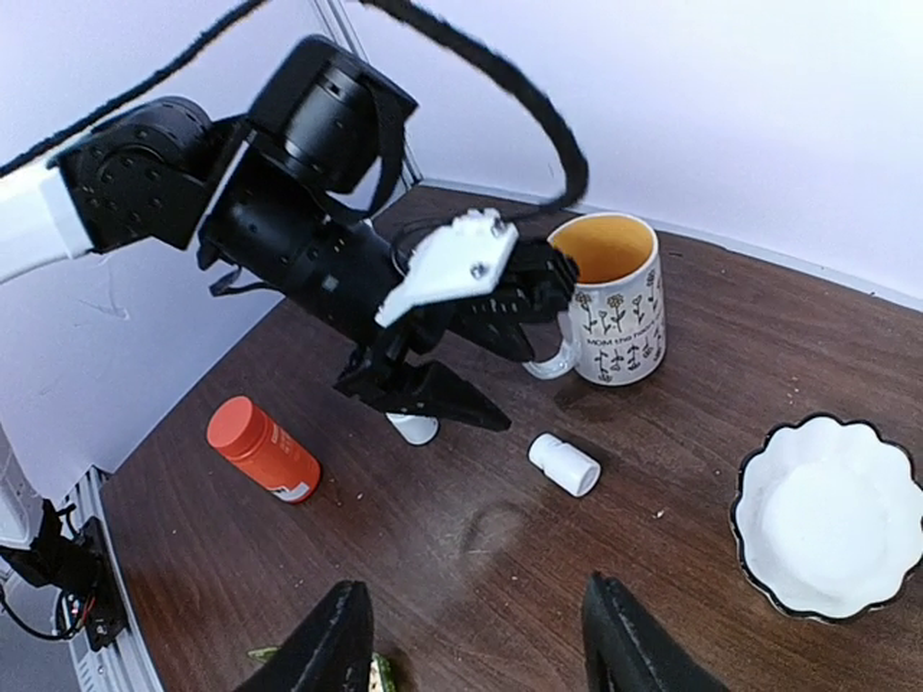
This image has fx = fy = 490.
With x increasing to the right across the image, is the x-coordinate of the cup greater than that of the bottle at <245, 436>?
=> Yes
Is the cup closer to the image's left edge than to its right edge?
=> No
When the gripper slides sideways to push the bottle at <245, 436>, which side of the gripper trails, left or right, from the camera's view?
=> Right
